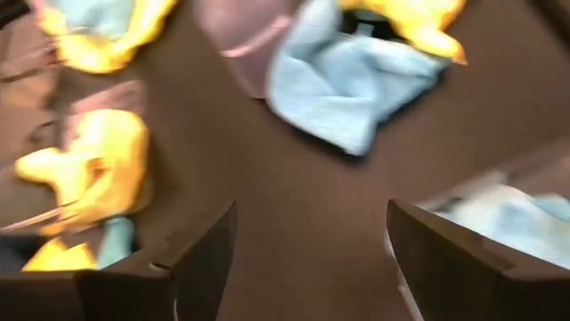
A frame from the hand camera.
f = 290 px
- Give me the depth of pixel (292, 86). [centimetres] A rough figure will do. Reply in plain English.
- Pixel (292, 86) has a depth from the camera of 33cm.
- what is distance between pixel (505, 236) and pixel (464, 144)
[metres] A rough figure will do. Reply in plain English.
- The real-world distance between pixel (505, 236) and pixel (464, 144) is approximately 0.10m.
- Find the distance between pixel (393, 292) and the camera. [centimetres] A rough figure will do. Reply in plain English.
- Along the camera's viewing axis, pixel (393, 292) is 29cm out.
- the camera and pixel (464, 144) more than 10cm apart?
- yes
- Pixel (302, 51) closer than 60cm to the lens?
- yes
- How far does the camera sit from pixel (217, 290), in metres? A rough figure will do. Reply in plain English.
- In camera coordinates, pixel (217, 290) has a depth of 0.09m.
